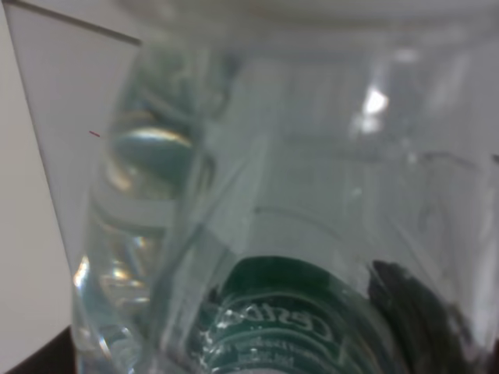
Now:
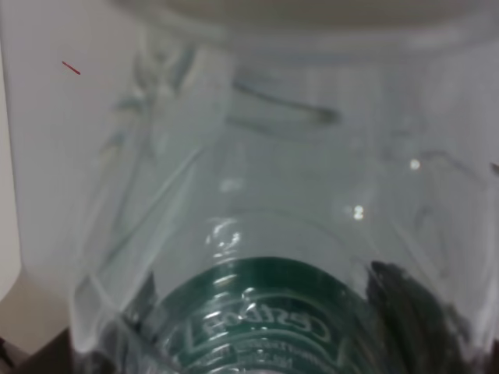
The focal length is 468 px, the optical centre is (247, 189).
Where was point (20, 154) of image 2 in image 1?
[65, 217]
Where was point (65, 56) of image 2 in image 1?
[92, 121]
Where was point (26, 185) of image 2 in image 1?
[75, 245]
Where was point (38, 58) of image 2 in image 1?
[68, 127]
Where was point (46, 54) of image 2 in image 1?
[74, 123]
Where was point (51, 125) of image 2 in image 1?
[88, 186]
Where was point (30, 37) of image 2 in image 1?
[58, 110]
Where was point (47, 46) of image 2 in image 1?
[74, 115]
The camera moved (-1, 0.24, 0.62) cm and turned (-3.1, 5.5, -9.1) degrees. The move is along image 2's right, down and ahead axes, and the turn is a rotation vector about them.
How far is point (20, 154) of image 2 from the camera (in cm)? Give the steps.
In image 1: (65, 217)
Lens distortion: small
Without the rotation = (65, 217) rotated by (3.1, -5.5, 9.1) degrees = (11, 158)
Disparity in x = 11 - 20 = -9 px, too small to triangulate
Depth by eye ≈ 33.1 cm
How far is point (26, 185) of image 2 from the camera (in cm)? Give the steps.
In image 1: (75, 245)
Lens distortion: small
Without the rotation = (75, 245) rotated by (3.1, -5.5, 9.1) degrees = (18, 189)
Disparity in x = 18 - 26 = -8 px, too small to triangulate
Depth by eye ≈ 34.7 cm
